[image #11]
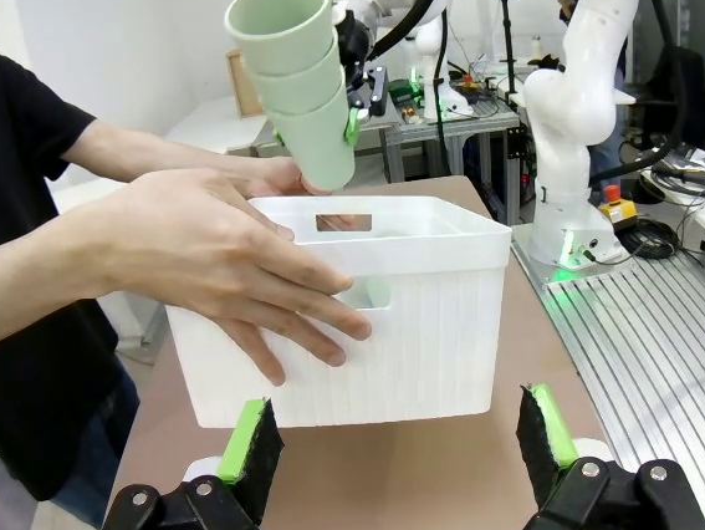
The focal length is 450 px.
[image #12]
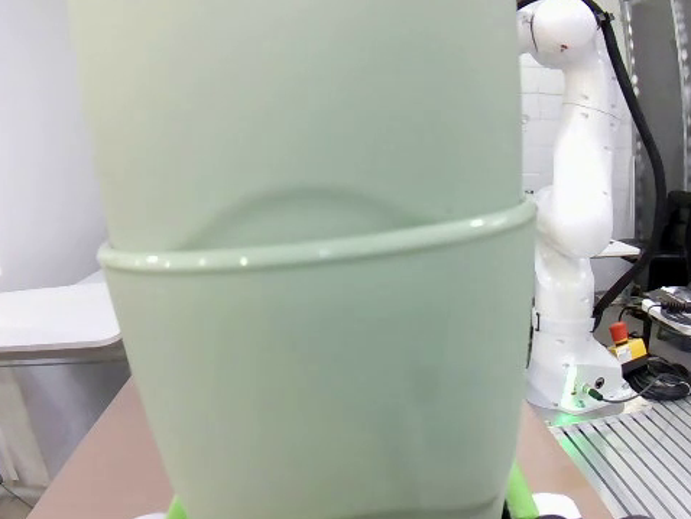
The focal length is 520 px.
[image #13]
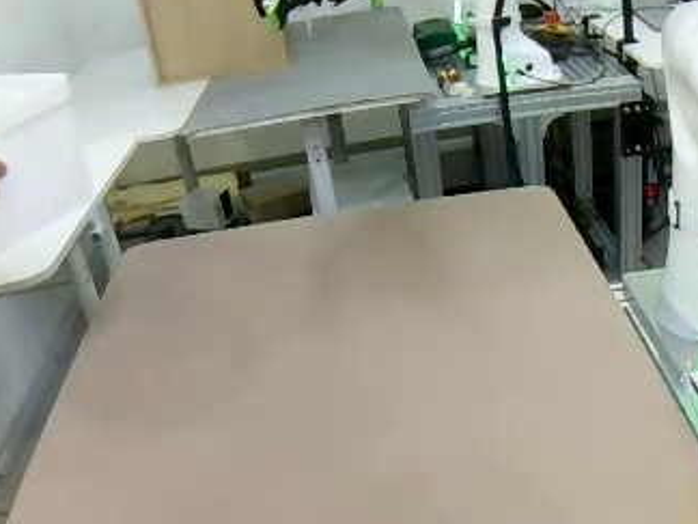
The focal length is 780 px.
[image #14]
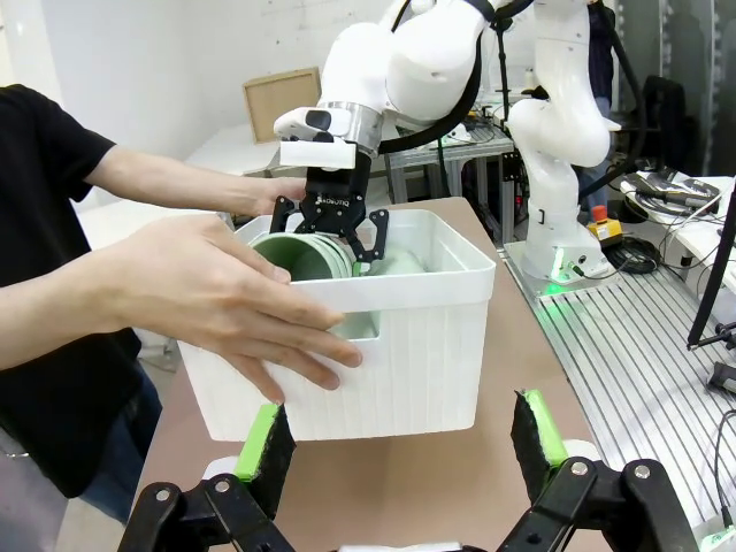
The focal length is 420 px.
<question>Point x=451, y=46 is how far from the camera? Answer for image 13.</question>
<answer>235 centimetres</answer>
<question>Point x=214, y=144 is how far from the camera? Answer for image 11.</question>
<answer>198 centimetres</answer>
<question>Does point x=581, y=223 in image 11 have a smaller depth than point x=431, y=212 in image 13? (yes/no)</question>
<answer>Yes</answer>
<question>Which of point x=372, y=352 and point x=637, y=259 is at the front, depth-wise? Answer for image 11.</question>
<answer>Point x=372, y=352</answer>
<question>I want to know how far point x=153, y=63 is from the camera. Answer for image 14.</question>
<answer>215 centimetres</answer>
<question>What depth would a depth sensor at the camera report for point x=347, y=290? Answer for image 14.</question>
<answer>27 centimetres</answer>
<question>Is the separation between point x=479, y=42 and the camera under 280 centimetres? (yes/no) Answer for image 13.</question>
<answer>Yes</answer>
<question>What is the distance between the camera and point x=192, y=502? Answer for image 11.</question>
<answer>9 centimetres</answer>
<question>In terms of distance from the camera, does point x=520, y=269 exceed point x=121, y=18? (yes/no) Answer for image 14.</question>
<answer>No</answer>
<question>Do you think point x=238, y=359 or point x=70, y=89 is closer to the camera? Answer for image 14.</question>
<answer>Point x=238, y=359</answer>
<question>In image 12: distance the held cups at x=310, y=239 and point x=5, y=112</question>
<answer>222 centimetres</answer>
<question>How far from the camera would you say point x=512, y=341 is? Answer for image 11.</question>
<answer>58 centimetres</answer>
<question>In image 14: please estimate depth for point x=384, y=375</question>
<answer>31 centimetres</answer>
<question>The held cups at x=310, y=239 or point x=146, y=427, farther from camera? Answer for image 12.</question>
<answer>Point x=146, y=427</answer>
